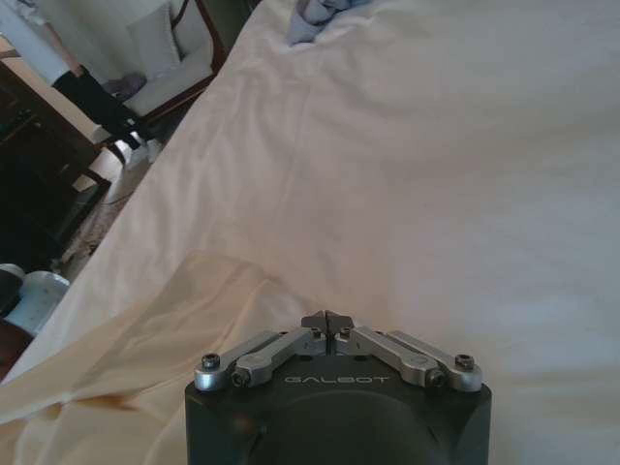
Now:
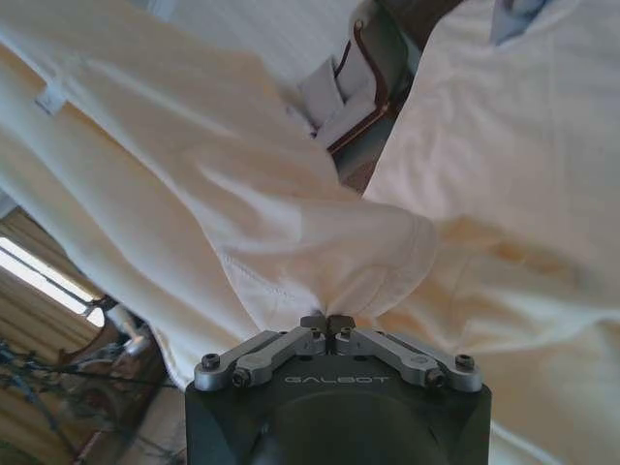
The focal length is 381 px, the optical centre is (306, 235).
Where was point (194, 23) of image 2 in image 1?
out of view
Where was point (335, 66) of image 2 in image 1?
[173, 15]
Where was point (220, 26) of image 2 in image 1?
out of view
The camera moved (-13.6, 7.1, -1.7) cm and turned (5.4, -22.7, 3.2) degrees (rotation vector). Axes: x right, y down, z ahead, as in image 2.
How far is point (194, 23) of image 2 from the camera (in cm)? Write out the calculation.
Same point in image 1: out of view, so can't triangulate
Estimated depth ≈ 367.3 cm
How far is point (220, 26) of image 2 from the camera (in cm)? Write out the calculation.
Same point in image 1: out of view, so can't triangulate
Estimated depth ≈ 353.4 cm
